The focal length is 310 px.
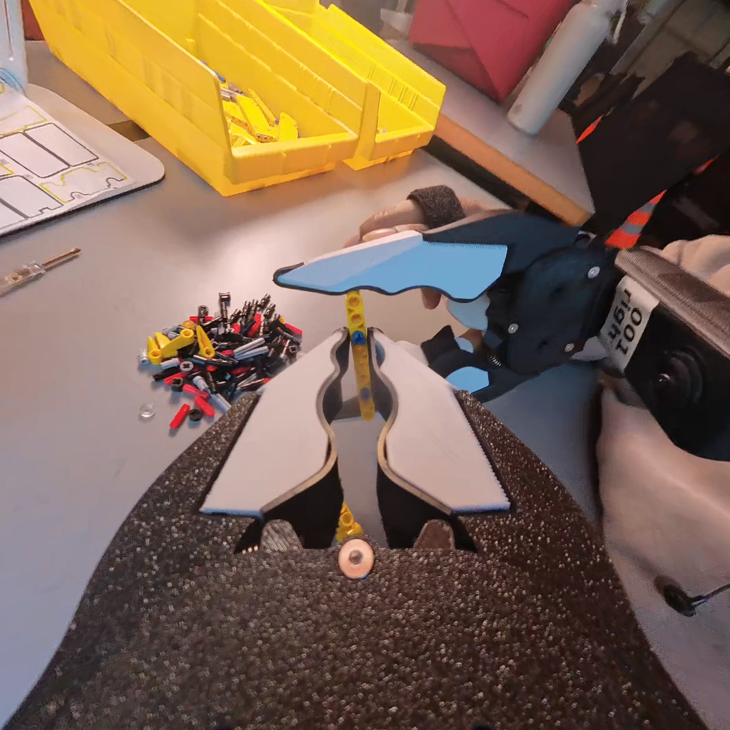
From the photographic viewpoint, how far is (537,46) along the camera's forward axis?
28.10 inches

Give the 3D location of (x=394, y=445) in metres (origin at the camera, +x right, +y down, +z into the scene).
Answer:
(0.007, 0.021, 0.079)

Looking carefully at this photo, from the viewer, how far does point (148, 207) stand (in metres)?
0.27

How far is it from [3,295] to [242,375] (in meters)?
0.15

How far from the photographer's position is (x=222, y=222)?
297 mm

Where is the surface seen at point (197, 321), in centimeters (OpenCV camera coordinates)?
(-12.3, -3.2, 22.5)

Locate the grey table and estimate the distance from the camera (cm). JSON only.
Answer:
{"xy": [79, 454], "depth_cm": 16.5}

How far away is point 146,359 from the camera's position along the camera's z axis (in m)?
0.20

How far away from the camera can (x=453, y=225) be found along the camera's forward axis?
12.9 centimetres

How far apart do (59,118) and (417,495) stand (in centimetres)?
44.5

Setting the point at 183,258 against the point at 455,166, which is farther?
the point at 455,166

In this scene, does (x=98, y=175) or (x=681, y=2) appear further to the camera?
(x=681, y=2)

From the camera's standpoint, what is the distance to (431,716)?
0.122 ft

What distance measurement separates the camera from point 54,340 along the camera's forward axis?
18.9 centimetres

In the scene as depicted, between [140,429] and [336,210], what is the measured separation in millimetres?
319

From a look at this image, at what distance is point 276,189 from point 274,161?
0.05 m

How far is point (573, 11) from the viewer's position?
0.60m

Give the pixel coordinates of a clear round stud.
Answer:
[147, 411]

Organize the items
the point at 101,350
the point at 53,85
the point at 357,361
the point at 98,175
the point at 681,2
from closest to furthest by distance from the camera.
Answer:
the point at 357,361, the point at 101,350, the point at 98,175, the point at 53,85, the point at 681,2
